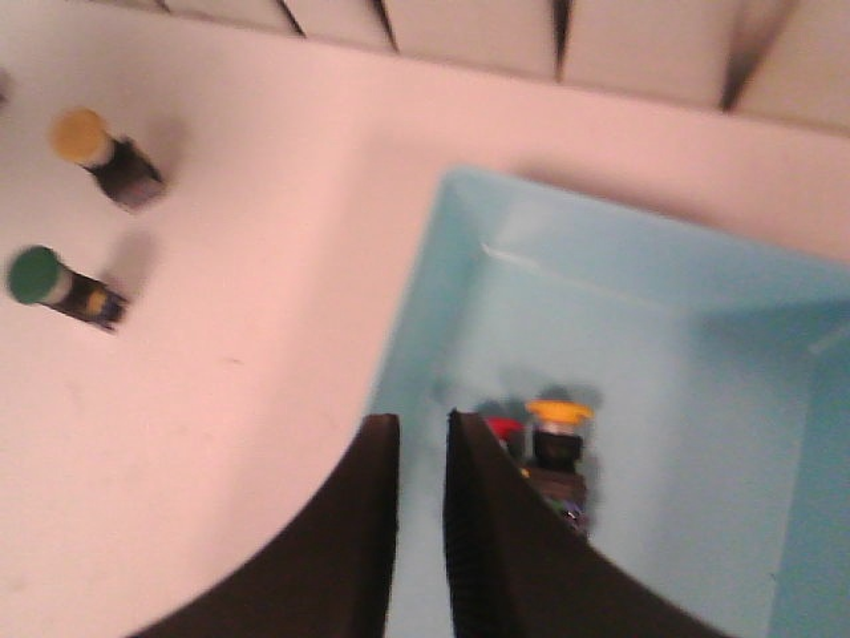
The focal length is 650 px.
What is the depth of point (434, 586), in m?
0.396
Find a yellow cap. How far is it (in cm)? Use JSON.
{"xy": [567, 412], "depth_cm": 37.2}
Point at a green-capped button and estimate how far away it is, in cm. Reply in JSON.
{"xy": [33, 273], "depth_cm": 41.6}
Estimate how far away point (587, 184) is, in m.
0.465
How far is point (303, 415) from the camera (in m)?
0.451
